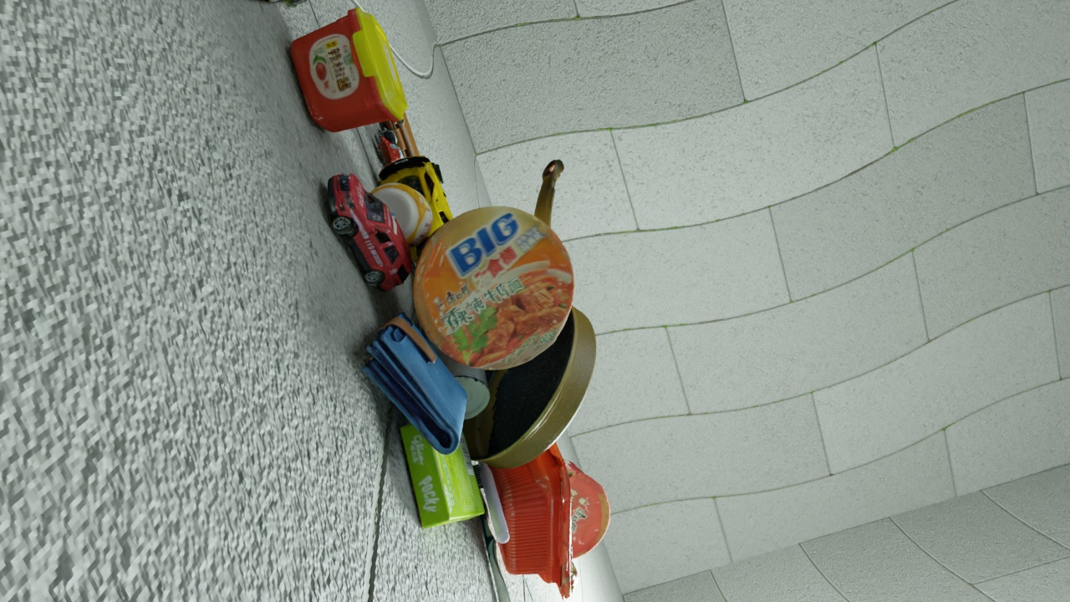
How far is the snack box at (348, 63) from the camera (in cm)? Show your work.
Edge pixels: (348, 10), (383, 122)
Physical span ≈ 10.4 cm
Span in pixels = √((383 − 348)² + (122 − 10)²) = 117 px
Focal length ≈ 770 px
Depth = focal length × physical span / span in pixels = 770 × 10.4 / 117 = 68.4 cm
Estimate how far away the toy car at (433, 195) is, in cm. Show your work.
Edge pixels: (379, 172), (417, 259)
Physical span ≈ 11.1 cm
Span in pixels = √((417 − 379)² + (259 − 172)²) = 95 px
Depth = focal length × physical span / span in pixels = 770 × 11.1 / 95 = 90.0 cm
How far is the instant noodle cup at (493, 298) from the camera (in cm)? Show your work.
Edge pixels: (493, 206), (493, 370)
Physical span ≈ 15.9 cm
Span in pixels = 370 − 206 = 164 px
Depth = focal length × physical span / span in pixels = 770 × 15.9 / 164 = 74.7 cm
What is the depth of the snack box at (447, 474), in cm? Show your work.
Edge pixels: (411, 424), (434, 527)
Physical span ≈ 9.5 cm
Span in pixels = √((434 − 411)² + (527 − 424)²) = 106 px
Depth = focal length × physical span / span in pixels = 770 × 9.5 / 106 = 69.0 cm
